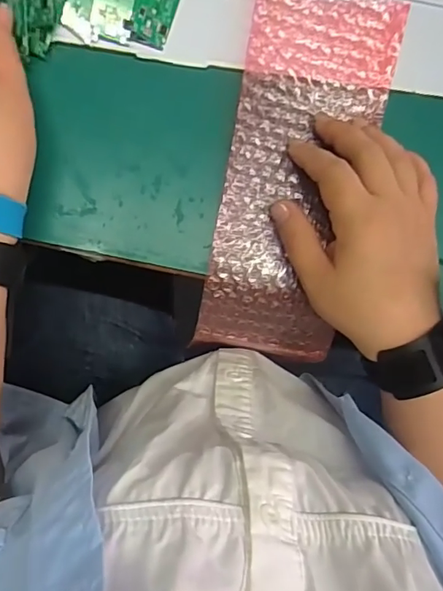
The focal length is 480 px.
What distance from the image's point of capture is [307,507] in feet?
0.690

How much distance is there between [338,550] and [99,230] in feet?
0.784

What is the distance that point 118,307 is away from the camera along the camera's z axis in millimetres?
504

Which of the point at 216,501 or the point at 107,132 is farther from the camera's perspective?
the point at 107,132

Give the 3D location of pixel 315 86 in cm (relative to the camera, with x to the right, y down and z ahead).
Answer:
(6.0, -13.0, 34.3)

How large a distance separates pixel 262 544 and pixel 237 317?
0.593ft

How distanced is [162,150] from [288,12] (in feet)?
0.366

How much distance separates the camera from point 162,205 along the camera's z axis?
0.333 meters

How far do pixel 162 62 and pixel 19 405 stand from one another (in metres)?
0.323

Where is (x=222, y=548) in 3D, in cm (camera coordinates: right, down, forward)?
(0.0, 10.1, 17.9)

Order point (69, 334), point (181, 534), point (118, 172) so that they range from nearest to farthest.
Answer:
point (181, 534), point (118, 172), point (69, 334)

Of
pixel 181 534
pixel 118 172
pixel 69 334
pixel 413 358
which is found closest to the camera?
pixel 181 534

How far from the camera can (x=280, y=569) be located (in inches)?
7.08

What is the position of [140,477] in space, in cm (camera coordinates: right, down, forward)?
(-3.6, 8.2, 20.4)

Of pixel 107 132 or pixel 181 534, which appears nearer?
pixel 181 534

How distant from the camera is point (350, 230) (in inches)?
11.69

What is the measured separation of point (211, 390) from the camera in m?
0.320

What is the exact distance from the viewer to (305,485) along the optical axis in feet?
0.716

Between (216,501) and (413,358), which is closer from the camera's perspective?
(216,501)

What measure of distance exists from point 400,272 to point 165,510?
0.658 ft

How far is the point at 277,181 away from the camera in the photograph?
341 mm

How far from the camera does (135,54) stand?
0.332m

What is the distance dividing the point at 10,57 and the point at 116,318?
10.04 inches
